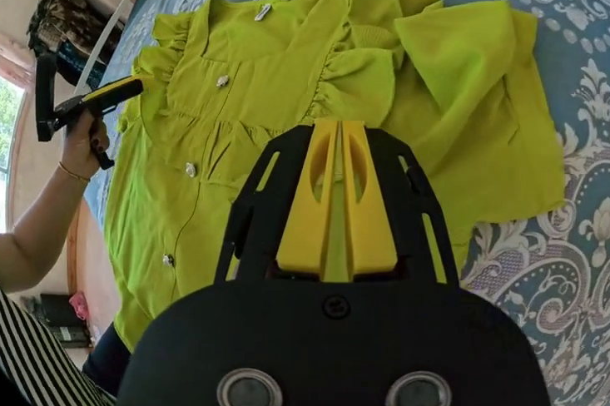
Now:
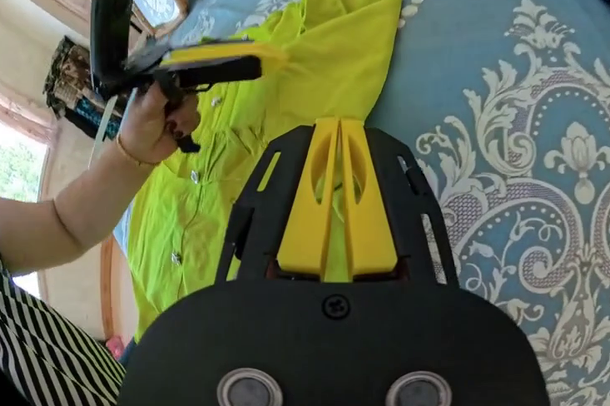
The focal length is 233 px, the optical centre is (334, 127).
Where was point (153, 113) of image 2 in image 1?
moved
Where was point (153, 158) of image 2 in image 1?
moved
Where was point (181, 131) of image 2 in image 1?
moved
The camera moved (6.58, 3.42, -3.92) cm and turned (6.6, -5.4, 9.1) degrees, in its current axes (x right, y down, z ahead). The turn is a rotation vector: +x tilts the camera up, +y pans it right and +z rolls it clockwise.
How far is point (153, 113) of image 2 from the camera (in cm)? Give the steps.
In image 1: it moved, so can't triangulate
Estimated depth ≈ 17.6 cm
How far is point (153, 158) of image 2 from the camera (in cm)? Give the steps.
In image 1: it moved, so can't triangulate
Estimated depth ≈ 20.4 cm
